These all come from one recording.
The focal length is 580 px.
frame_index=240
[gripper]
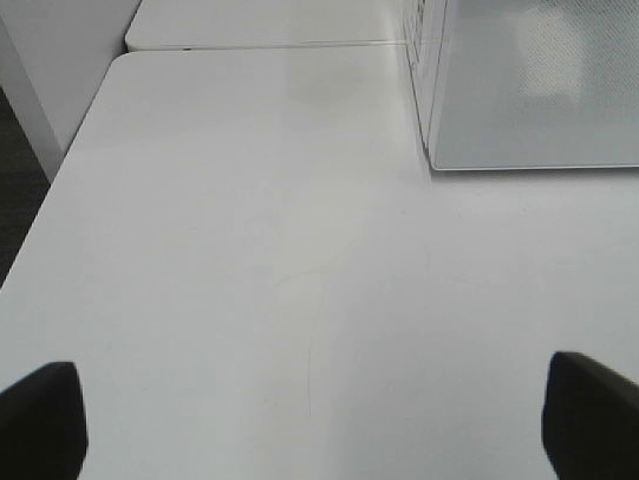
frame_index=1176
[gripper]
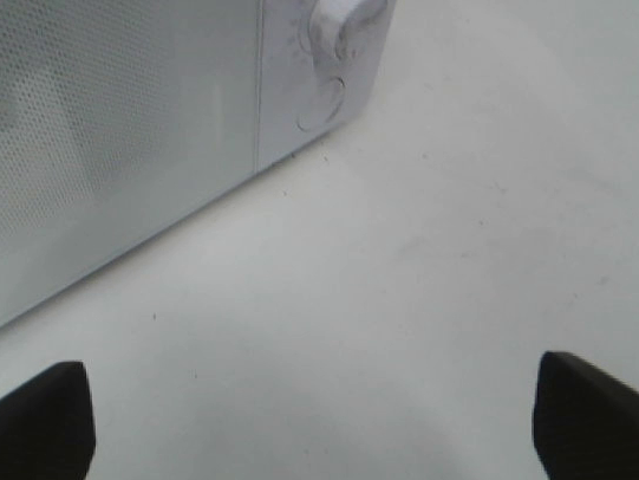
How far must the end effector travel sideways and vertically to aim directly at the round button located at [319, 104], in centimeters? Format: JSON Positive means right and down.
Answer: {"right_cm": 1.0, "down_cm": -2.5}
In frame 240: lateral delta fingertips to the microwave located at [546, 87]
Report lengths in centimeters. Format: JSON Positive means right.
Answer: {"right_cm": 19.2}
